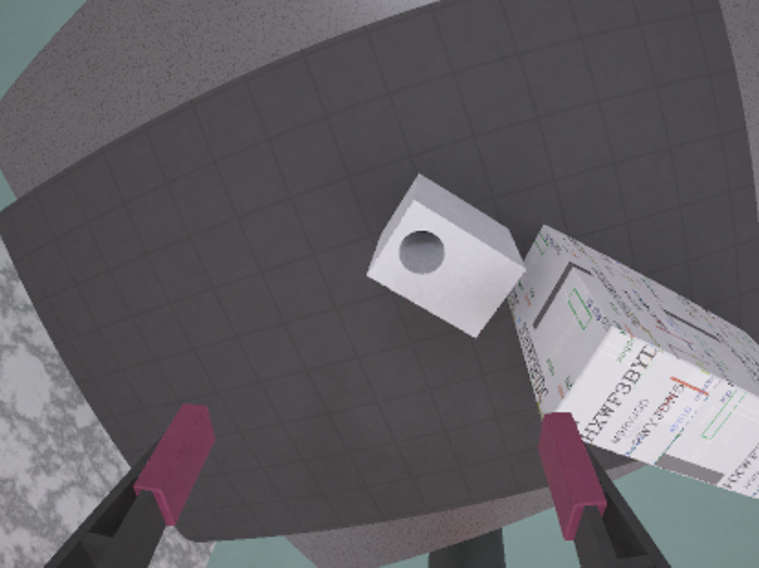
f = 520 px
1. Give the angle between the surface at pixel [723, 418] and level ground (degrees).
0
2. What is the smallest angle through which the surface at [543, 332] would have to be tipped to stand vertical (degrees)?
0
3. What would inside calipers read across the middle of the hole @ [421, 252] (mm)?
22
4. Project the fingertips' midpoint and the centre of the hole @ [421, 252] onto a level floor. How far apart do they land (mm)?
9
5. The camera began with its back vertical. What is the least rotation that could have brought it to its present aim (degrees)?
67
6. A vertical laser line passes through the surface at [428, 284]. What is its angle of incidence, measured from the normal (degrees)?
0
